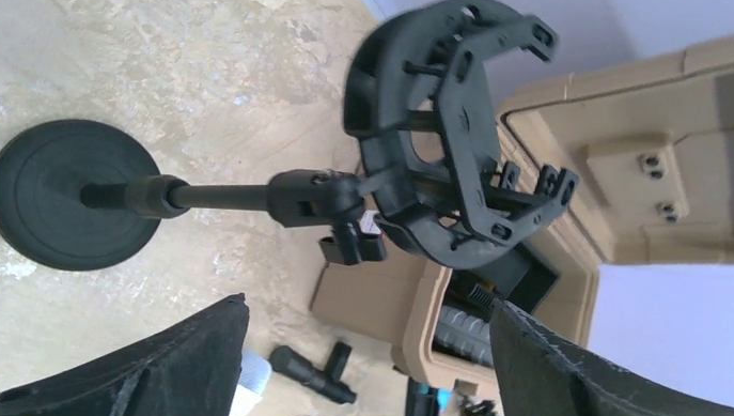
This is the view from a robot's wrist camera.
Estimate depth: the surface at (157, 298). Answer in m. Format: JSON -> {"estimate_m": 0.390}
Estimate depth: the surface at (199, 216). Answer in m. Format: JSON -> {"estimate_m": 0.416}
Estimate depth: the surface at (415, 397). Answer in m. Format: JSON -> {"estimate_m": 0.436}
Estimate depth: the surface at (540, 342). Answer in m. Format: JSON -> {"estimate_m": 0.098}
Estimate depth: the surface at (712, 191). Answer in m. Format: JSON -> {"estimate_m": 0.513}
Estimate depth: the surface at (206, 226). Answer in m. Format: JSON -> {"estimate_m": 0.421}
